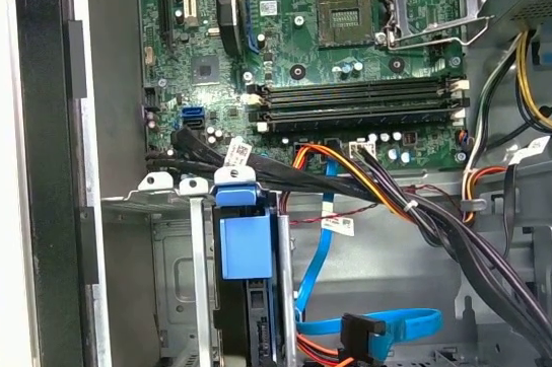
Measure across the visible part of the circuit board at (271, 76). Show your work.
Actual span ≈ 24.0 cm
Opposite edges: (143, 76), (462, 76)
Span in the image = 462 − 143 = 319 px
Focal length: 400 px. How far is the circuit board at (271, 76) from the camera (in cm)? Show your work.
Distance from the camera = focal length × actual span / span in the image = 400 × 24.0 / 319 = 30.1 cm
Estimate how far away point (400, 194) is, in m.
0.251
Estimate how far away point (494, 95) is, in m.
0.305
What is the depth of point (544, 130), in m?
0.272
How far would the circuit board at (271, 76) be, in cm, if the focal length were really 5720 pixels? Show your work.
Distance from the camera = focal length × actual span / span in the image = 5720 × 24.0 / 319 = 430.3 cm
